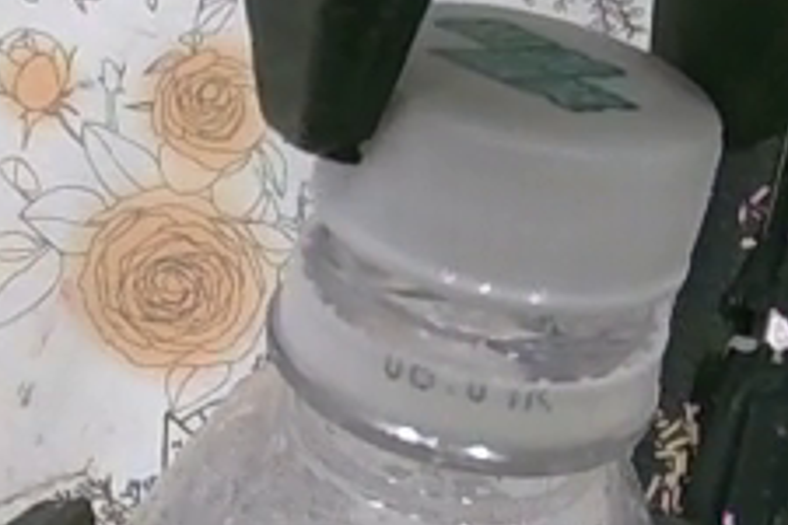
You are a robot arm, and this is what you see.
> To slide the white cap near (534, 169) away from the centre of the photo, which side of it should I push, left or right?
left
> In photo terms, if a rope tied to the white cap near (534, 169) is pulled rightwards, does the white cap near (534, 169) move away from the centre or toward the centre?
away from the centre
